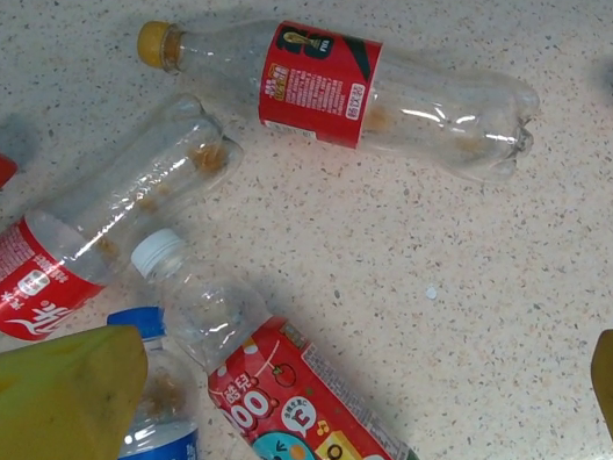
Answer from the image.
finger alignment to the colourful-labelled bottle located at 286,379: Left by 2 inches and down by 5 inches
offset from gripper axis to the blue-capped bottle located at 152,419: Left by 4 inches and down by 6 inches
fingertip advance needed to reach the colourful-labelled bottle located at 286,379: 4 inches
the yellow-capped bottle located at 338,100 left/right of gripper: Left
fingers to the blue-capped bottle located at 152,419 forward along the gripper's axis: 3 inches
